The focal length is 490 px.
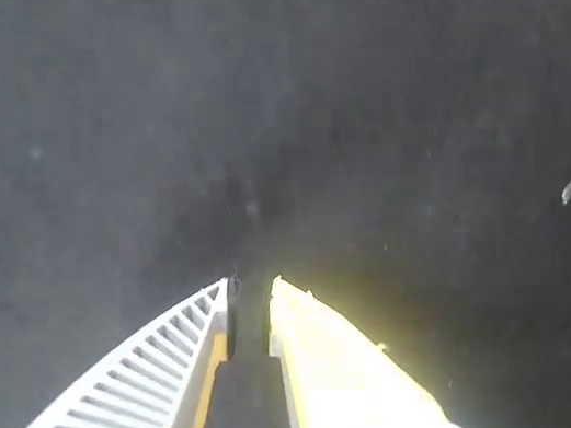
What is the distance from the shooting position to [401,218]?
134 mm

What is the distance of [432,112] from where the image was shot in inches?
5.33

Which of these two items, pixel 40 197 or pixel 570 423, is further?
pixel 40 197

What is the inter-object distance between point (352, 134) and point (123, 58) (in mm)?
72

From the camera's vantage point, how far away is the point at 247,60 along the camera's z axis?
144mm

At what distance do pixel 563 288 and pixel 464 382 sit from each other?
0.116 ft

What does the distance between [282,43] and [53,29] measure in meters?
0.071

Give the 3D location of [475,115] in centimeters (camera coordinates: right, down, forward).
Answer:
(5.1, -2.7, 13.4)

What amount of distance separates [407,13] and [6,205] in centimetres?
12.9

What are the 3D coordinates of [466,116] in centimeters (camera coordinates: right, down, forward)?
(4.9, -2.7, 13.4)

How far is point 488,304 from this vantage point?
12.9cm

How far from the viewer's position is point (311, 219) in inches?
5.42

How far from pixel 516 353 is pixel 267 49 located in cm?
10.7

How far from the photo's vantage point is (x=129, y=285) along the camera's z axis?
144mm

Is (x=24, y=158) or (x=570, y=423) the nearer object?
(x=570, y=423)

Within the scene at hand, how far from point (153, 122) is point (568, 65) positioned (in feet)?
0.380

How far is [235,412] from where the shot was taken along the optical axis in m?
0.132

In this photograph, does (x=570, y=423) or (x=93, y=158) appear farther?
(x=93, y=158)

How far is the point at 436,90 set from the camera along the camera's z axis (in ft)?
0.446

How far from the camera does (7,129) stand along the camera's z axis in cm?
15.2

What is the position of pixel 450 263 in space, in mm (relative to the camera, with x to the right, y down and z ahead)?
(44, 13, 132)
